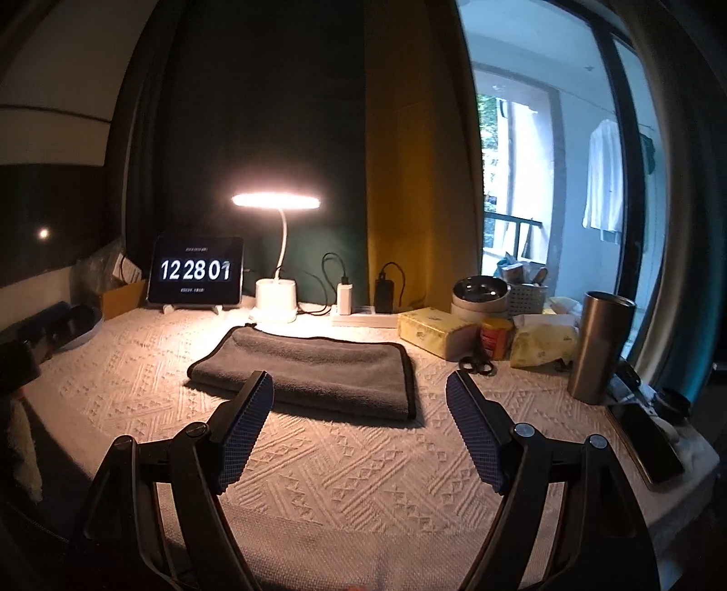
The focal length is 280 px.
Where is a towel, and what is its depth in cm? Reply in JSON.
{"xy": [329, 374], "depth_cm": 37.6}
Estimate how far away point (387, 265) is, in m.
0.62
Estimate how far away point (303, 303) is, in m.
0.69
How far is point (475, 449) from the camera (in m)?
0.08
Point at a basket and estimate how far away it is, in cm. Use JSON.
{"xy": [526, 298], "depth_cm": 51.7}
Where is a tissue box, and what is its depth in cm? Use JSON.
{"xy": [440, 333], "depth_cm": 44.8}
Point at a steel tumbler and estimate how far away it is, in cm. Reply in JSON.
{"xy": [594, 339], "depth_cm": 27.7}
